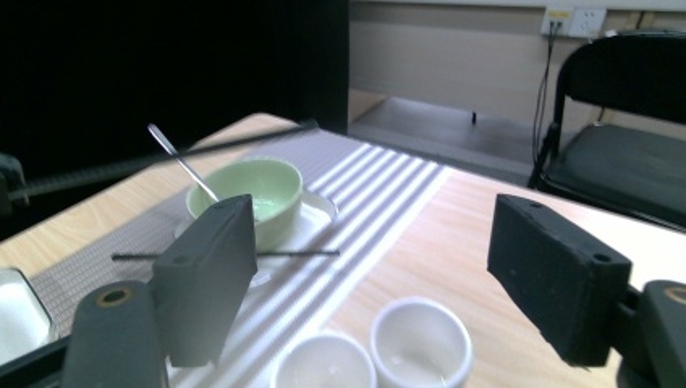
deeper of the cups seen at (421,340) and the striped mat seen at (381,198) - The striped mat.
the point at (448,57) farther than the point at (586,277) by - 141 cm.
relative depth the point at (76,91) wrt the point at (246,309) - 62 cm.
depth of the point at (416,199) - 44 cm.
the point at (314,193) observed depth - 44 cm.
